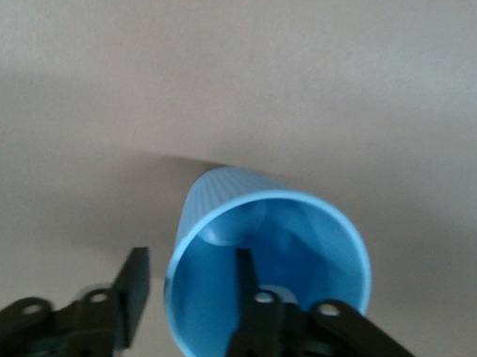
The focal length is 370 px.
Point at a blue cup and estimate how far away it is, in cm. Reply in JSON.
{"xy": [309, 253], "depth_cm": 17.8}
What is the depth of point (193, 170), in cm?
23.0
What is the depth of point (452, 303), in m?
0.269
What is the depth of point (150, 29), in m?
0.213
